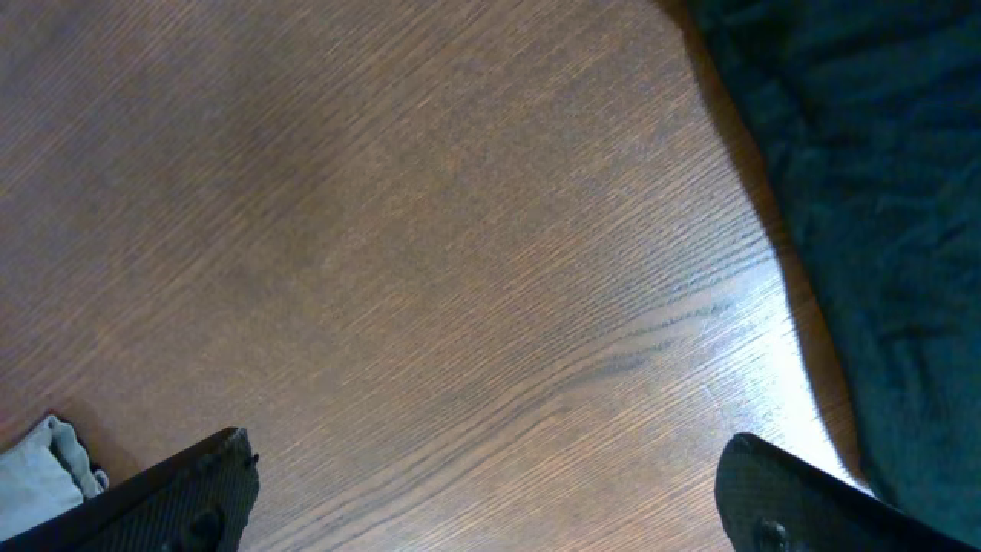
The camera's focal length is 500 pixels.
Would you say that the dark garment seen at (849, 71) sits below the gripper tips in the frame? no
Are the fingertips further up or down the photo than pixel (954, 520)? up
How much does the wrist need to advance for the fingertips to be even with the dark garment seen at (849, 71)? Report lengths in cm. 14.6
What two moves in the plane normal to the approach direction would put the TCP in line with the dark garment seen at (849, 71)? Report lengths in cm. 14.7 right, 6.3 up
